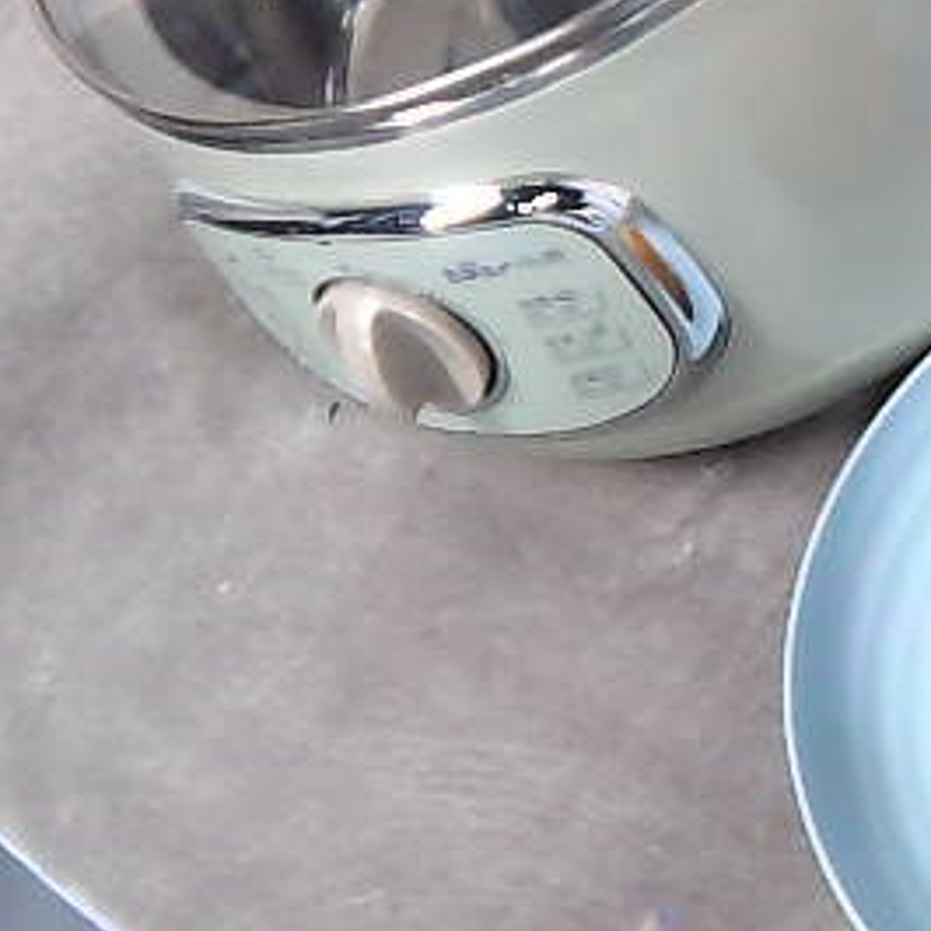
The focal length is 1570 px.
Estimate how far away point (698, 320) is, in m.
0.31
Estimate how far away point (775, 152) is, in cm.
29.0
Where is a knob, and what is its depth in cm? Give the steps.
Location: (404, 351)
Edge pixels: (320, 325), (492, 383)
Apparent span = sqrt((492 - 320)**2 + (383 - 325)**2) = 182 px
True span ~ 3.9 cm
Distance from the camera = focal length * true span / apparent span = 1570 * 3.9 / 182 = 33.6 cm
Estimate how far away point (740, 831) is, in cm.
34.8
